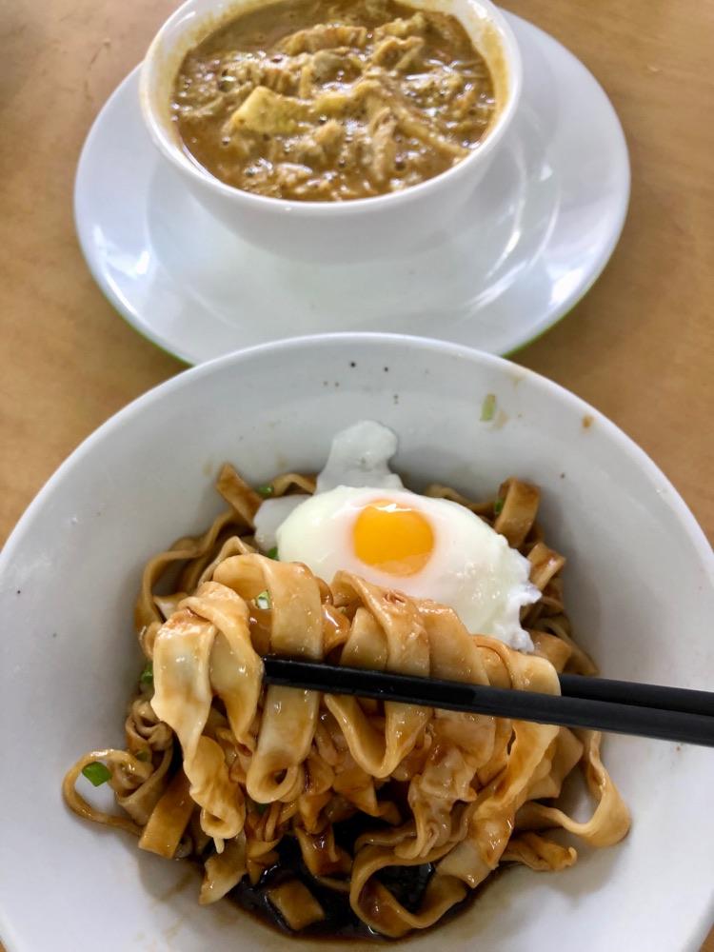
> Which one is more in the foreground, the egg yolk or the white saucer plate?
The egg yolk
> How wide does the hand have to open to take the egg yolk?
About 2.3 centimeters
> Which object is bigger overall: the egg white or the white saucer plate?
The white saucer plate
